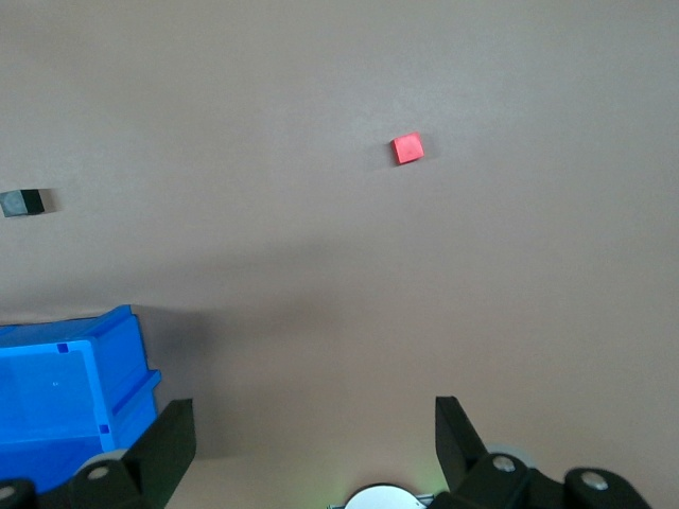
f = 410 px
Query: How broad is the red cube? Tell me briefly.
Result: Around 1.5in across.
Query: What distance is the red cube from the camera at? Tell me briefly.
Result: Somewhere near 22.6in.
